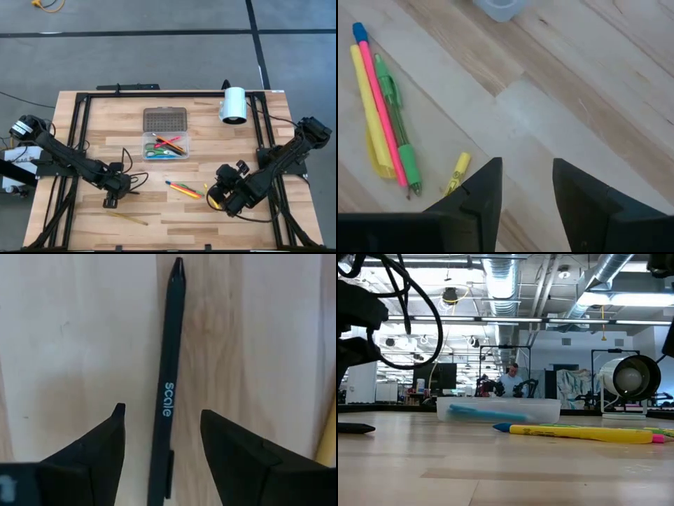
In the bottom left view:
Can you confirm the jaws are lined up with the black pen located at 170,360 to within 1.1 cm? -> No
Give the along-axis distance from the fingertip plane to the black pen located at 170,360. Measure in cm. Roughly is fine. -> 2 cm in the pointing direction.
